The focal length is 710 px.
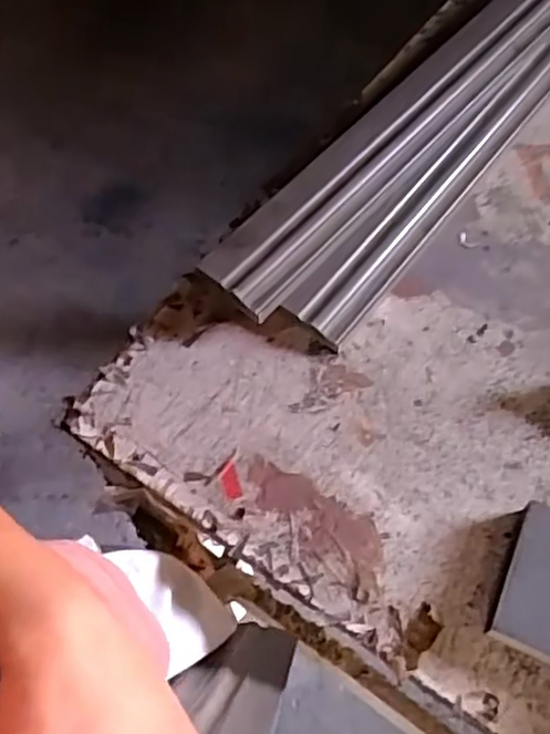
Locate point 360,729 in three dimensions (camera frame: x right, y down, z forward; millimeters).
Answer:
(149, 631, 1251)

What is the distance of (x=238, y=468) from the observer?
22.57 inches

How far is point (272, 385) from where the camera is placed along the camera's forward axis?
0.617m

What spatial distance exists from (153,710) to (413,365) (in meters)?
0.430

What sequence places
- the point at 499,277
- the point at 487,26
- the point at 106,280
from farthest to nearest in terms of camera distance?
1. the point at 106,280
2. the point at 487,26
3. the point at 499,277

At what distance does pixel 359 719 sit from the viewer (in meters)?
1.253

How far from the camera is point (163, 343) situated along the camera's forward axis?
2.085 feet

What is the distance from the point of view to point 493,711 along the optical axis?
48.1 cm

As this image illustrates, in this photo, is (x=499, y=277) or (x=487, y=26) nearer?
(x=499, y=277)

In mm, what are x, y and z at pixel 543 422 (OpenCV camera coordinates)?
(223, 46, 586)

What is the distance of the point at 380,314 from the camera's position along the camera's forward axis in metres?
0.642

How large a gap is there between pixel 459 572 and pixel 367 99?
0.530m

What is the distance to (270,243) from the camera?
64.2 cm

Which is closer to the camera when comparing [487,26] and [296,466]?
[296,466]

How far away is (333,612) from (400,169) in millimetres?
417

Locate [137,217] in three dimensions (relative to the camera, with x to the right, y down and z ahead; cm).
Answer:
(-39.1, -42.6, 199.9)

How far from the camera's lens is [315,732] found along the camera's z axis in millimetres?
1254

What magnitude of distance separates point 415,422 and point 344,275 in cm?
15.1

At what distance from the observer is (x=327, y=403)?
60.0 centimetres

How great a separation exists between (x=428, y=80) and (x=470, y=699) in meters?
0.589

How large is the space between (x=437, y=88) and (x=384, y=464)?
41.6 centimetres

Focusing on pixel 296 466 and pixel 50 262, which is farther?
pixel 50 262

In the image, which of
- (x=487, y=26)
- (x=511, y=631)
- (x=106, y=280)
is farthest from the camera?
(x=106, y=280)
